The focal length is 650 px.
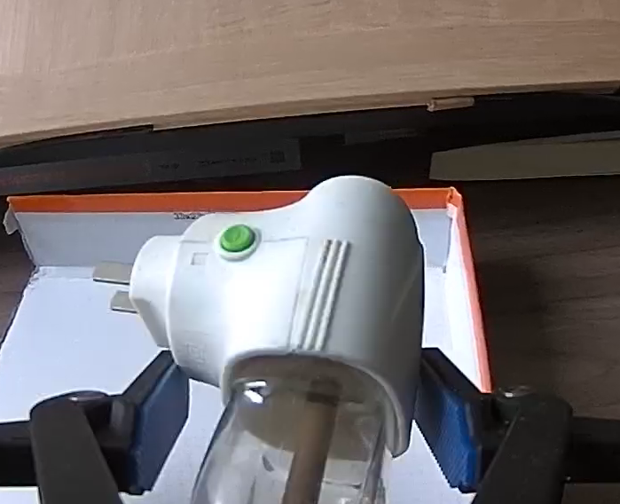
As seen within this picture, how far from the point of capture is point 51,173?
15.33 inches

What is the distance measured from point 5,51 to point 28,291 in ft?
0.431

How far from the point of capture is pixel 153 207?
1.047ft

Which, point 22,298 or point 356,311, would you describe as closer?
point 356,311

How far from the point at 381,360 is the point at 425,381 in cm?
1.5

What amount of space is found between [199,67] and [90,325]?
13.9 cm

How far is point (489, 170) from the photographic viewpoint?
365 millimetres

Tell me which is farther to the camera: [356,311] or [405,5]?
[405,5]

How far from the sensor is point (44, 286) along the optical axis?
343 mm

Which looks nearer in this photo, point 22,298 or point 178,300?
point 178,300

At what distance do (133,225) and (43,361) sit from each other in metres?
0.083

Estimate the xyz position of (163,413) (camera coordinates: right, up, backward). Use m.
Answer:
(-0.027, -0.030, -0.118)

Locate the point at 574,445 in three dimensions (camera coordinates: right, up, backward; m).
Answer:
(0.038, -0.029, -0.089)

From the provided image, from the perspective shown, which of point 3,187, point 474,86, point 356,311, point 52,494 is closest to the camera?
point 52,494

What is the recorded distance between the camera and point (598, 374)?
0.924 feet

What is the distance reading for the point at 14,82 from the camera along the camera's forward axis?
0.299 metres

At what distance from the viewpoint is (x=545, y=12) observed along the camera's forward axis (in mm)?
309

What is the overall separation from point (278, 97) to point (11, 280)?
18.9 centimetres

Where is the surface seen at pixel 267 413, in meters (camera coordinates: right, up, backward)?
(-0.008, -0.029, -0.119)

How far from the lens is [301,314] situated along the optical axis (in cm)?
11.5

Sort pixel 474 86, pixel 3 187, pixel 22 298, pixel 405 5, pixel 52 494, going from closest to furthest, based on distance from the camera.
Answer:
pixel 52 494, pixel 474 86, pixel 405 5, pixel 22 298, pixel 3 187

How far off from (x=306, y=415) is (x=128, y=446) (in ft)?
0.109

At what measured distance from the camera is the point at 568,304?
0.313 meters
